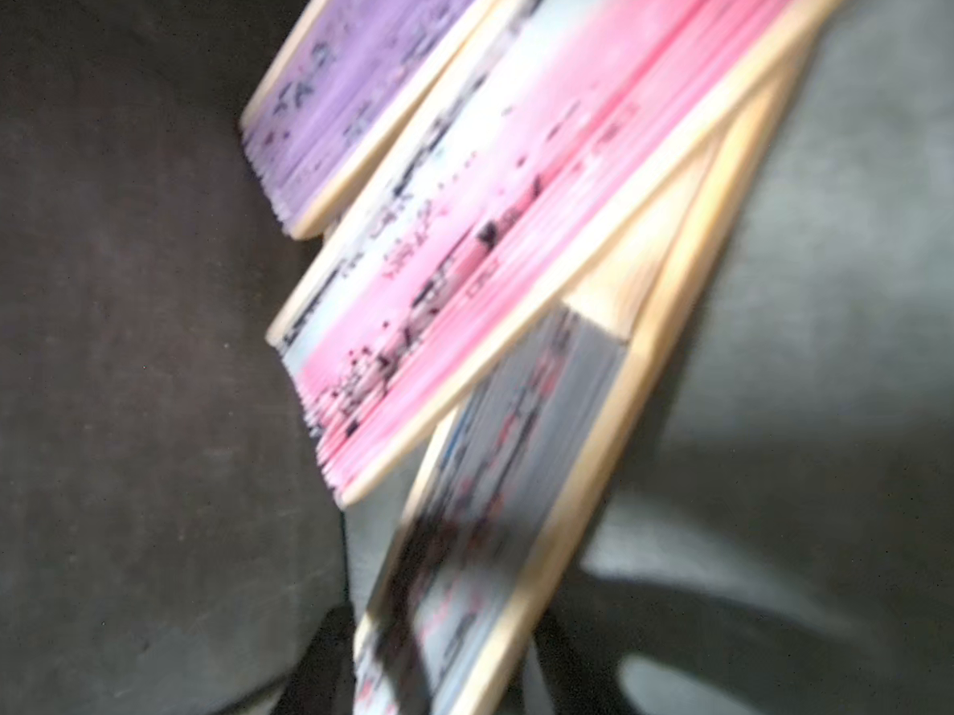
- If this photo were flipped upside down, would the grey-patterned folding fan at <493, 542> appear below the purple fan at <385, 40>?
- no
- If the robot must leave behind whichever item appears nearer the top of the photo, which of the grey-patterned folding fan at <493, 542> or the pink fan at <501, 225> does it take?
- the grey-patterned folding fan
